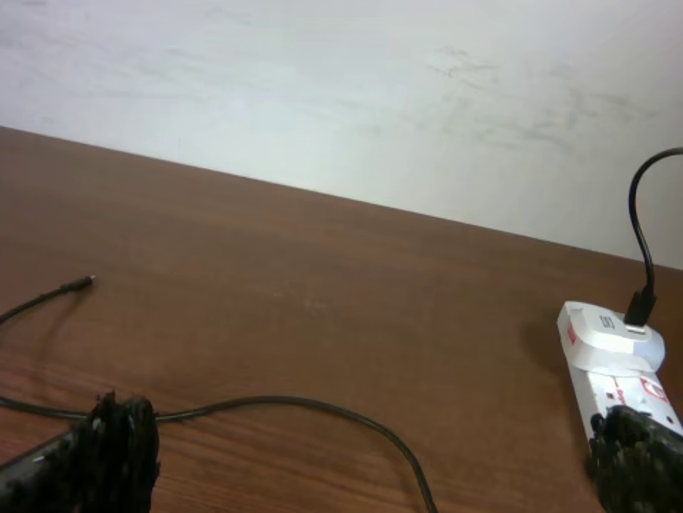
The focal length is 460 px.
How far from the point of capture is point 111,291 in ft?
1.319

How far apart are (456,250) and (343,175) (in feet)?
0.607

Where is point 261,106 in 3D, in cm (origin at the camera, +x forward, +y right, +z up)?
(60.5, -10.2, 19.3)

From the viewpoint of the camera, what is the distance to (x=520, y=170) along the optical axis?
0.567 meters

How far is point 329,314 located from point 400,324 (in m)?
0.063

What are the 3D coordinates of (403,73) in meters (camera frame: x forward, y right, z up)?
(0.546, 0.075, 0.219)

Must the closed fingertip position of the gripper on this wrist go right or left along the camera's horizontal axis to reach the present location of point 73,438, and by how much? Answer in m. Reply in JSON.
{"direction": "left", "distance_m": 0.050}

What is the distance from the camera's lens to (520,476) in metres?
0.284

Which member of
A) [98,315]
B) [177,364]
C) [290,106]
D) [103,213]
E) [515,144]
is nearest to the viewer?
[177,364]

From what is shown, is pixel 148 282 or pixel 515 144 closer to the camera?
pixel 148 282

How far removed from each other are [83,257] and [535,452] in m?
0.413

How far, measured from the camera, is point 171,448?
0.921ft

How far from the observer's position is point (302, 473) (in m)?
0.274

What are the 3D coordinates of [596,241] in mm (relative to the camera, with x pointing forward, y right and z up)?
(587, 341, 20)

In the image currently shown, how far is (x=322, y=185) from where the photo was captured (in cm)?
63.8

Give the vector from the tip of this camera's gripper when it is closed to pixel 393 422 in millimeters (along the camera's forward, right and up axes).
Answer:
(217, 27, -78)

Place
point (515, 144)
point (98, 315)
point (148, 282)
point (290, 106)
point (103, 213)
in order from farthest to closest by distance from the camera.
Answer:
point (290, 106) → point (515, 144) → point (103, 213) → point (148, 282) → point (98, 315)

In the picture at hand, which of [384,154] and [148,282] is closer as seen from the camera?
[148,282]

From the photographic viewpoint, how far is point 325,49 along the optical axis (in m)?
0.555

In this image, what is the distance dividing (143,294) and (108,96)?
37.5 centimetres

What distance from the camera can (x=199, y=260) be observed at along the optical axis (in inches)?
18.18

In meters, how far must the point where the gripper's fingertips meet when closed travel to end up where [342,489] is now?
0.199

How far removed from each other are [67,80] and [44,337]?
0.446m

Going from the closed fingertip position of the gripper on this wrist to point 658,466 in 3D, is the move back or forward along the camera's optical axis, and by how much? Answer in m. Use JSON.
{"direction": "back", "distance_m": 0.023}

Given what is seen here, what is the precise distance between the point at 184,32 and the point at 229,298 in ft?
1.212

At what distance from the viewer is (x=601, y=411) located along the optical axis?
12.07 inches

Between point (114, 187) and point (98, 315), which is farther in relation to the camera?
point (114, 187)
